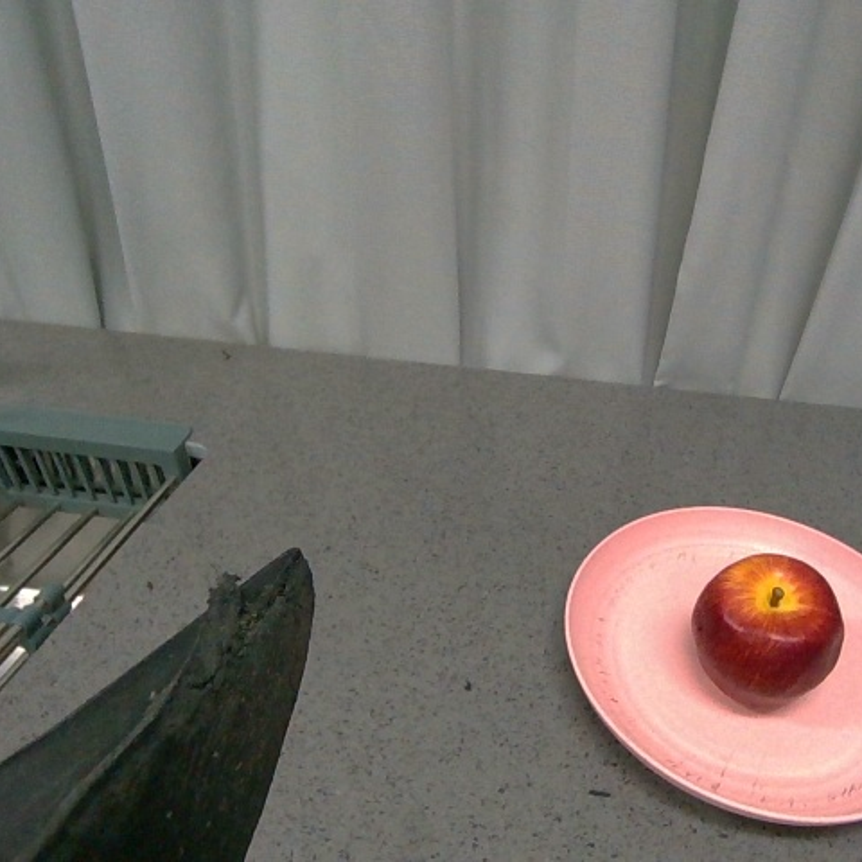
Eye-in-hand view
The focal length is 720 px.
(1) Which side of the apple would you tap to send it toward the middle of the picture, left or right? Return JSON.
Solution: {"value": "right"}
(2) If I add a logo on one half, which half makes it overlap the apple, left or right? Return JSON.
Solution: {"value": "right"}
